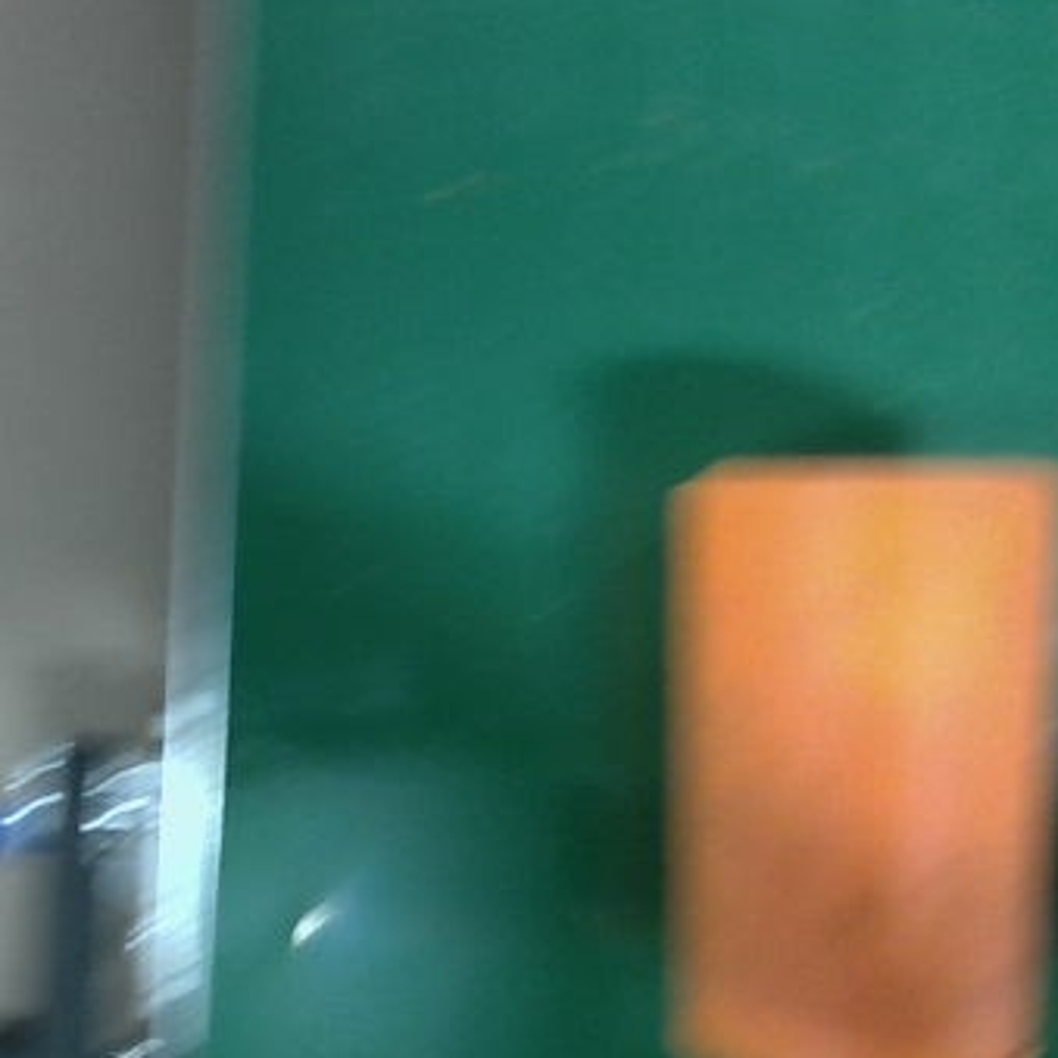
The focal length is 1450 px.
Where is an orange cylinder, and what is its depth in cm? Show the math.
Pixel: (862, 653)
Endpoints: (671, 781), (1052, 791)
Size in the image = √((1052 - 671)² + (791 - 781)²) = 381 px
Real size ≈ 5.8 cm
Distance = focal length · real size / size in the image = 1450 · 5.8 / 381 = 22.1 cm
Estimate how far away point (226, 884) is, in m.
0.222
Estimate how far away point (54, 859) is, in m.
0.292
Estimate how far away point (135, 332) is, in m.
0.275
